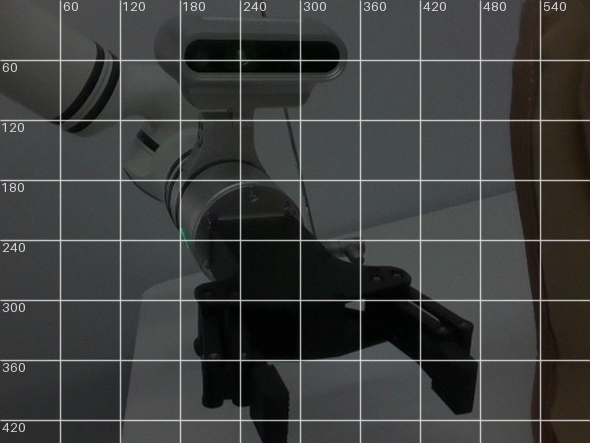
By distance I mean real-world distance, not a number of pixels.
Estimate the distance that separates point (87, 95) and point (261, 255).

Best guess: 19.1 centimeters.

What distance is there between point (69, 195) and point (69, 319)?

approx 13.3 centimeters

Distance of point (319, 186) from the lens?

85.5 centimeters or so.

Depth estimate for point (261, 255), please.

Approximately 35.7 centimeters.

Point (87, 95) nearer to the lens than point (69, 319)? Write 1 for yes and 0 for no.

1

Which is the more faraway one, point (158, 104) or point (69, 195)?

Point (69, 195), I'd say.

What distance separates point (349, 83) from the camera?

Roughly 83.6 centimeters.

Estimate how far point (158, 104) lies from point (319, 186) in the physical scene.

Around 36.5 centimeters, point to point.

